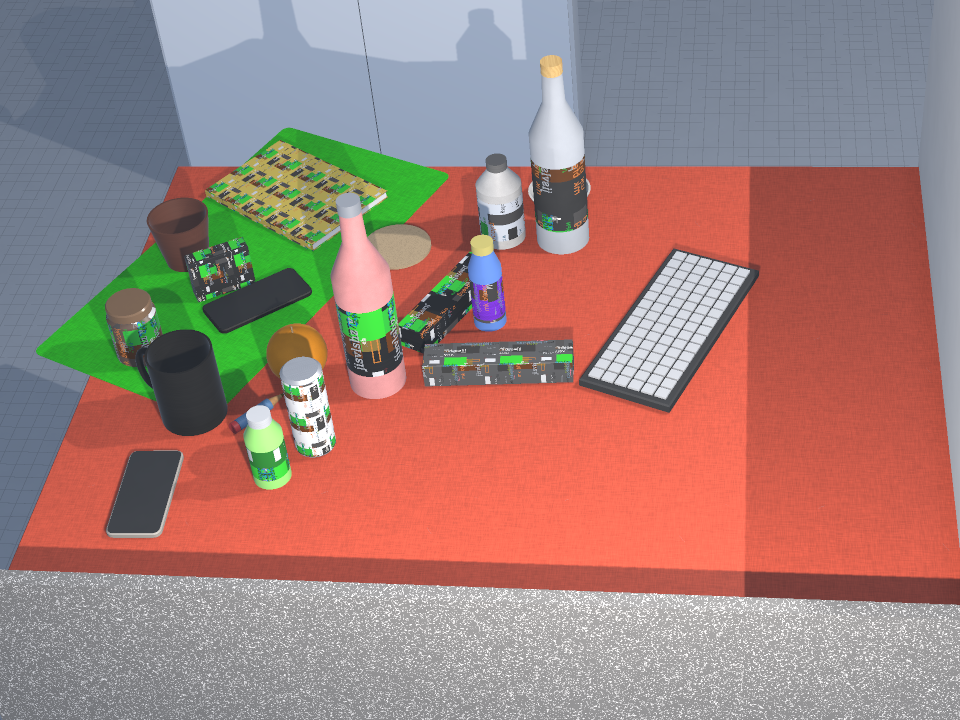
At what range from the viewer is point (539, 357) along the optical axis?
7.530ft

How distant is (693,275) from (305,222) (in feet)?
1.937

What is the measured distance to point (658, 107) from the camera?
13.027 ft

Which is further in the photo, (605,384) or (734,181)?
(734,181)

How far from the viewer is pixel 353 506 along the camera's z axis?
217.3 centimetres

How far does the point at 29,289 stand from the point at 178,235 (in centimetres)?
128.5

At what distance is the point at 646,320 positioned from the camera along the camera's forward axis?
2.362m

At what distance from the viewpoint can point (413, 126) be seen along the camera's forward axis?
371.0 cm

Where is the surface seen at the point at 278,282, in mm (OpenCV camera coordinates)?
(-289, -111, 2505)

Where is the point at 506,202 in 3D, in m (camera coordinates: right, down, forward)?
(0.038, -0.224, 2.477)

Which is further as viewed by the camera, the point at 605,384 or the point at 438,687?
the point at 605,384

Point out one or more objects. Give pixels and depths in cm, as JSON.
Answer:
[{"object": "phone", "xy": [145, 494], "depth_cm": 220.9}]

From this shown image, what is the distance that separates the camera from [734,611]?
6.089 ft

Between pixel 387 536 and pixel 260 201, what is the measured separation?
72.5cm

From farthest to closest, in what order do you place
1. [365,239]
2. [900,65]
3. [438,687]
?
1. [900,65]
2. [365,239]
3. [438,687]

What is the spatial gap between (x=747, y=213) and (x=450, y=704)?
2.980 feet

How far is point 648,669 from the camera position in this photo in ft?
6.364

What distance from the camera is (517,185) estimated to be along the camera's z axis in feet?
8.136
